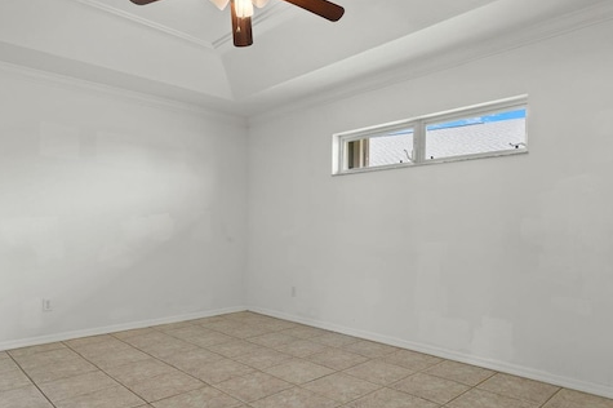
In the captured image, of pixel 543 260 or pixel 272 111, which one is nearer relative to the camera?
pixel 543 260

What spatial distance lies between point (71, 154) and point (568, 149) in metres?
4.56

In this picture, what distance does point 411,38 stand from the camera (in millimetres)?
3375

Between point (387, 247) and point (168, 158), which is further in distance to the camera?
point (168, 158)

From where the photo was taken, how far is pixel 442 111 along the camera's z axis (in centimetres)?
374

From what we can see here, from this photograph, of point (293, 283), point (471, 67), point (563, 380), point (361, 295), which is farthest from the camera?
point (293, 283)

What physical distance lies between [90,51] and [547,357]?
465cm

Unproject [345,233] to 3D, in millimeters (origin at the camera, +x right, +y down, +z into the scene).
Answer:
(430, 329, 4505)

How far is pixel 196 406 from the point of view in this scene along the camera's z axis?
8.42 ft

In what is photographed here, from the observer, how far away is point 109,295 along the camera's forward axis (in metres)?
4.48

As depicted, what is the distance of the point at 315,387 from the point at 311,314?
1931 mm

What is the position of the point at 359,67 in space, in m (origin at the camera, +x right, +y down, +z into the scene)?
(0.51, -1.30, 4.01)

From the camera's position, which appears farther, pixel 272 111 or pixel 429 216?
pixel 272 111

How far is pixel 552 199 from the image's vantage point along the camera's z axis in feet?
9.97

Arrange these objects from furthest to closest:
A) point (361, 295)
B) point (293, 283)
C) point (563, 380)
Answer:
point (293, 283), point (361, 295), point (563, 380)

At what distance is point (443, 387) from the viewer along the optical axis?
286 centimetres

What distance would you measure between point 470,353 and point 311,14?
3.15m

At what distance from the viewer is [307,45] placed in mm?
3859

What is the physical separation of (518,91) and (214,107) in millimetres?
3547

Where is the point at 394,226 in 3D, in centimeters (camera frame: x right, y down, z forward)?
(87, 23, 403)

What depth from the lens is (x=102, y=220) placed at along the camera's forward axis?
4499 mm

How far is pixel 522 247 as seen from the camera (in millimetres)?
3173

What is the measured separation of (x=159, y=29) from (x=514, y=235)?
360 cm
